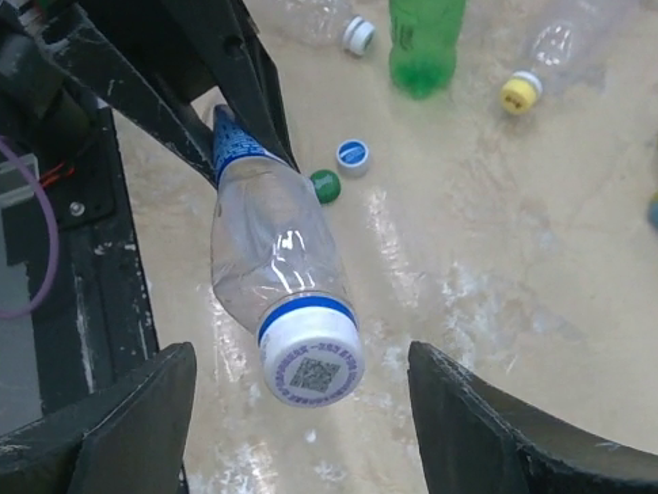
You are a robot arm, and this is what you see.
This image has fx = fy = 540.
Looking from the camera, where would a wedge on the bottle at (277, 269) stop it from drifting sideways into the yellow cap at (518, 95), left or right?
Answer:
right
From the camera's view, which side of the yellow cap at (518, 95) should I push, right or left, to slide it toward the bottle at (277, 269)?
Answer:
right
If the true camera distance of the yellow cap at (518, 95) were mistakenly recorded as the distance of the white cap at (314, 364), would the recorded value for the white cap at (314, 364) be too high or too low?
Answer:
too high
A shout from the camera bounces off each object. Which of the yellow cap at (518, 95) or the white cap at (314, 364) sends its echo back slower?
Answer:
the yellow cap
